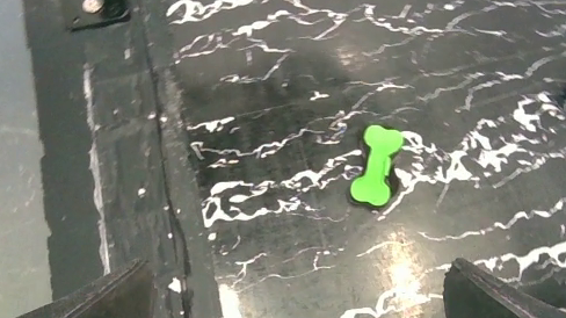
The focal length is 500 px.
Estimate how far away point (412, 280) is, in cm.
44.7
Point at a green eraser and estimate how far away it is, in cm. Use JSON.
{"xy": [384, 139], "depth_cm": 45.6}
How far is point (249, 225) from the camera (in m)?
0.467
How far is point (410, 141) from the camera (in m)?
0.477
